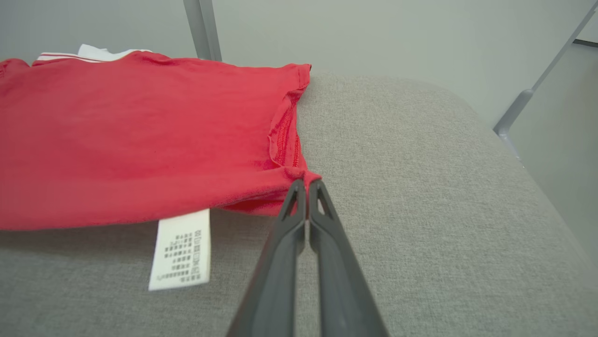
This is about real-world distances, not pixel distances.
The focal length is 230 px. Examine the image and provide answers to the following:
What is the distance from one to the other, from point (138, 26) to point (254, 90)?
0.593 m

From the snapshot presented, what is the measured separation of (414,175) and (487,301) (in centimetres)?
11.3

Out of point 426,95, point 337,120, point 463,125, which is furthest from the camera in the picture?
point 426,95

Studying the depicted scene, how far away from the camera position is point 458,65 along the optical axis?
66.2 centimetres

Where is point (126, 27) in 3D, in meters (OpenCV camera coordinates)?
(-0.487, -0.398, 0.628)

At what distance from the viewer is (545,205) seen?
222 mm

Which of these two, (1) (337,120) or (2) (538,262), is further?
(1) (337,120)

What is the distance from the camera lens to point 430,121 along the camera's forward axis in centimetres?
29.6

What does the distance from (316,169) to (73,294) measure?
194mm

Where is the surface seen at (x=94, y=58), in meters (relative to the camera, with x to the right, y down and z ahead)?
(-0.316, -0.169, 0.343)

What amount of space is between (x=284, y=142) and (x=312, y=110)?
0.295ft

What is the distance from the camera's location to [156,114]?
0.244 meters

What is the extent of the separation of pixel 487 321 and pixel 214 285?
182mm

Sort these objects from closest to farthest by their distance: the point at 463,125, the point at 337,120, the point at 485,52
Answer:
the point at 337,120 < the point at 463,125 < the point at 485,52

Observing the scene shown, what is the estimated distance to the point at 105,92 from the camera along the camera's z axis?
0.878 feet

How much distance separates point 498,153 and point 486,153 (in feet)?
0.068

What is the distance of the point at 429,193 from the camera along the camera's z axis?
0.211 m

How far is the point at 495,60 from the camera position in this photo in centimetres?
64.4

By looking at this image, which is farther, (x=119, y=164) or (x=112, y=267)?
(x=119, y=164)

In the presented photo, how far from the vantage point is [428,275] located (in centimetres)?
16.2

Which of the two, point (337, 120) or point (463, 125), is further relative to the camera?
point (463, 125)

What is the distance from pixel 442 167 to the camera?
0.779 ft

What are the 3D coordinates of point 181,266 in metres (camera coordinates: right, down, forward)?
(-0.049, 0.042, 0.096)
